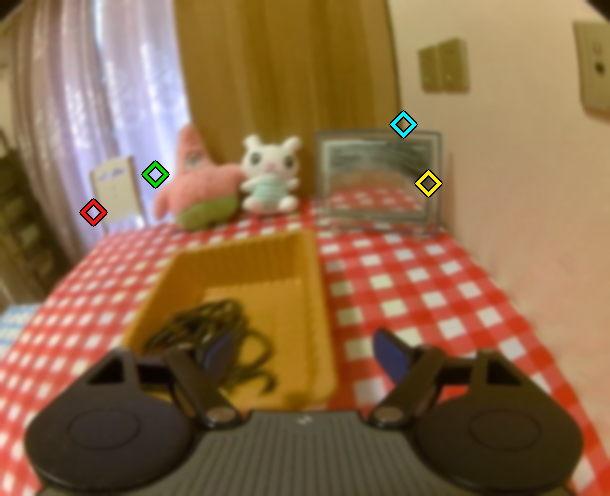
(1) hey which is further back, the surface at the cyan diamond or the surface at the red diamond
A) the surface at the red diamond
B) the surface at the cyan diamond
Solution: A)
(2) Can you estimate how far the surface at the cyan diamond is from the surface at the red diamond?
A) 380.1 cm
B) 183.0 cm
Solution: B)
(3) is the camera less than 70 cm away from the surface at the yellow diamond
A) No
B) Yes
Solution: B)
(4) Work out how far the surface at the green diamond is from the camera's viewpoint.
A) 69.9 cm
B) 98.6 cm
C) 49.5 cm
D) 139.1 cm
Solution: D)
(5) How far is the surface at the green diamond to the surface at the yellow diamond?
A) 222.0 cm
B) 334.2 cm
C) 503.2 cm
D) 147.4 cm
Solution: D)
